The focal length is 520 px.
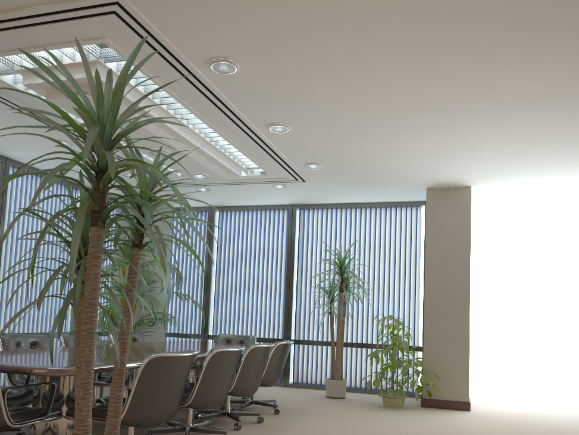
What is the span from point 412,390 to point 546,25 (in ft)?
19.3

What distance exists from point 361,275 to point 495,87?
15.2 ft

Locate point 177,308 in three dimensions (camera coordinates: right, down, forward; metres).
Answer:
(-2.02, 1.64, 9.37)

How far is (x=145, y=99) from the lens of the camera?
487 centimetres

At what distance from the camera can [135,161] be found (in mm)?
1903

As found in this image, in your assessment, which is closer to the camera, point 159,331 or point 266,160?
point 266,160

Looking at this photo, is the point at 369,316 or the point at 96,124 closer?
the point at 96,124

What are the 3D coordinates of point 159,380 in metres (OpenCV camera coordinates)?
(-0.92, 1.15, 3.62)

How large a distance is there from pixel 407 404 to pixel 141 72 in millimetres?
5386

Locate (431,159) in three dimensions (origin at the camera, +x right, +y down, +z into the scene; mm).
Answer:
(1660, -670, 6212)

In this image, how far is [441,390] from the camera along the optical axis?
271 inches

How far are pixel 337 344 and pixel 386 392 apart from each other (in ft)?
3.20

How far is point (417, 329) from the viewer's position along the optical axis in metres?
8.04

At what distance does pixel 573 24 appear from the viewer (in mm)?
3420

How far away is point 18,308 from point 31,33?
4.51 m

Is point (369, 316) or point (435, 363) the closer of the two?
point (435, 363)

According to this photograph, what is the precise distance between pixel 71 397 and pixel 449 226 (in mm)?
5262

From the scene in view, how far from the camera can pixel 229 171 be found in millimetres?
6715

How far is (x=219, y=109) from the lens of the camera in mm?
5006

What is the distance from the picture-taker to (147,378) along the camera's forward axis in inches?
140

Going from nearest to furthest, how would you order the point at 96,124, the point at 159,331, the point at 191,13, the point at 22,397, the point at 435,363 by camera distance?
the point at 96,124 < the point at 191,13 < the point at 22,397 < the point at 435,363 < the point at 159,331

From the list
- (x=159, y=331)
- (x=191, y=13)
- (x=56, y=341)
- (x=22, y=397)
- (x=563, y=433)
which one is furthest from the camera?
(x=159, y=331)

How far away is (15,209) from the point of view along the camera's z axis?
23.5 ft
